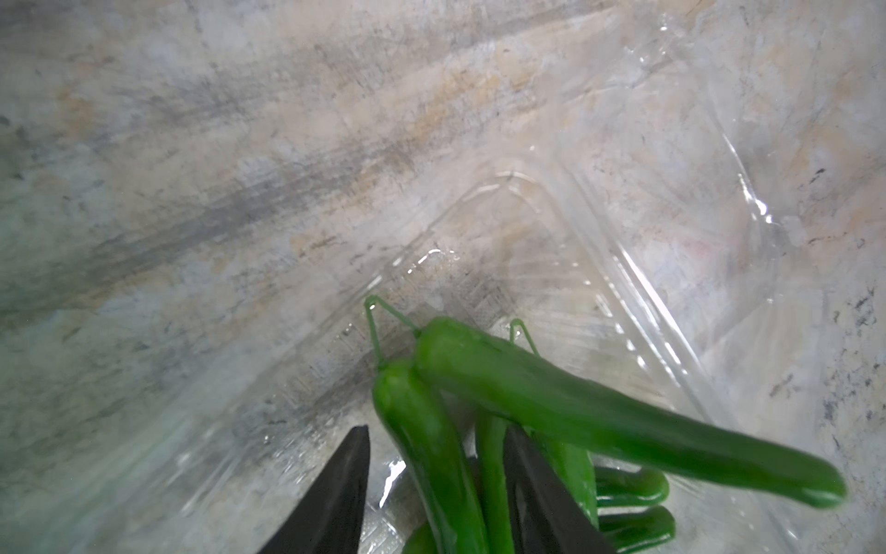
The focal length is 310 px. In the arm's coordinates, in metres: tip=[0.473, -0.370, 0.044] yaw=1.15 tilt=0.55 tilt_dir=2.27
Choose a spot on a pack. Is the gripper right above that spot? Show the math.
Pack: pixel (671, 297)
Spot straight below the gripper: (439, 445)
Offset right in the image ≈ 0.127 m
Offset up in the image ≈ 0.038 m
Image right, in the arm's axes = (cos(yaw), sin(yaw)) = (cos(1.15), sin(1.15)) = (0.408, 0.913)
Image up, in the arm's axes = (-sin(yaw), cos(yaw)) = (-0.913, 0.408)
Move = offset right * image right + offset up * image up = 0.127 * (0.408, 0.913) + 0.038 * (-0.913, 0.408) = (0.017, 0.131) m
New position = tip + move = (0.473, -0.370) + (0.017, 0.131) = (0.490, -0.239) m
Length of the move = sqrt(0.017^2 + 0.131^2) = 0.132 m
Lined up (within 0.02 m)? 0.132 >= 0.02, so no
